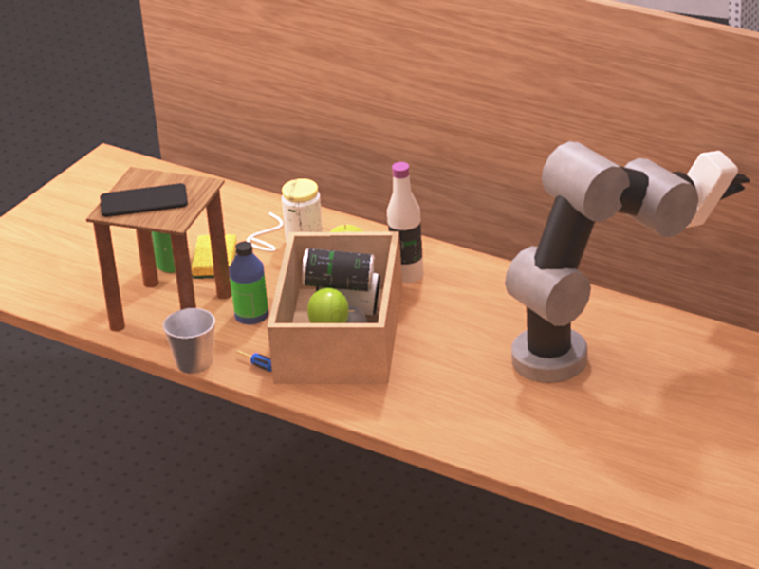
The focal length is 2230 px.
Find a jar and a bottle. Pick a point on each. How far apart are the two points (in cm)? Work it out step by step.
Jar: pixel (302, 207), depth ≈ 415.1 cm
Bottle: pixel (406, 224), depth ≈ 403.0 cm
Gap in the image plane ≈ 19.6 cm
Depth gap = 415.1 − 403.0 = 12.1 cm
Total distance = √(gap in the image plane² + depth gap²) = √(19.6² + 12.1²) = 23.0 cm
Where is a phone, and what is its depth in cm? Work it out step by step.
Pixel: (143, 200)
Opposite edges: (101, 205), (186, 194)
Size in the image = √((186 − 101)² + (205 − 194)²) = 86 px
True size ≈ 15.1 cm
Distance from the camera = focal length × true size / size in the image = 2230 × 15.1 / 86 = 391.5 cm
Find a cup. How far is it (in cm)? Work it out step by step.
Pixel: (191, 339)
Opposite edges: (189, 308), (189, 373)
Size in the image = 373 − 308 = 65 px
True size ≈ 11.5 cm
Distance from the camera = focal length × true size / size in the image = 2230 × 11.5 / 65 = 394.5 cm
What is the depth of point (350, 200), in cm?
456.0
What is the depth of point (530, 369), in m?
3.807
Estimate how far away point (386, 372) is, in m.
3.828
